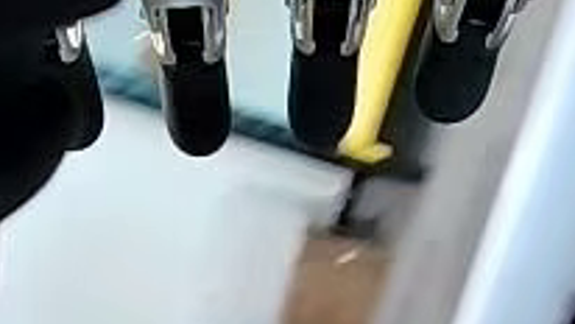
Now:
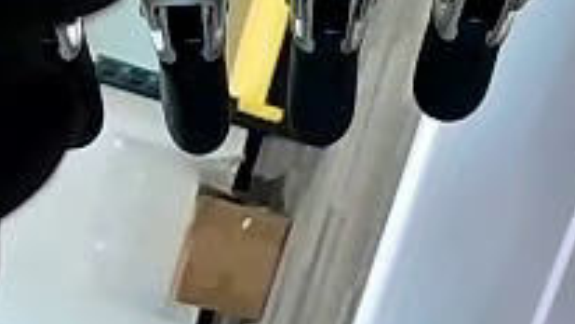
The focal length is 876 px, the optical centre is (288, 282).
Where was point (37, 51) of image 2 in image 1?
on the gripper
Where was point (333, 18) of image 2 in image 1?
on the gripper
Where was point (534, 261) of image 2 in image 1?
out of view
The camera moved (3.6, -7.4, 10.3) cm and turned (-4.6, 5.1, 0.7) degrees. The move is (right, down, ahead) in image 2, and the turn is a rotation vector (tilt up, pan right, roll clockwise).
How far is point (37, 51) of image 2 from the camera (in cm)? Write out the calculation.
In image 1: it moves with the camera, so can't triangulate
Depth by eye ~ 6.1 cm
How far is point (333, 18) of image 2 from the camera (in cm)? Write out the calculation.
In image 1: it moves with the camera, so can't triangulate
Depth by eye ~ 15.2 cm
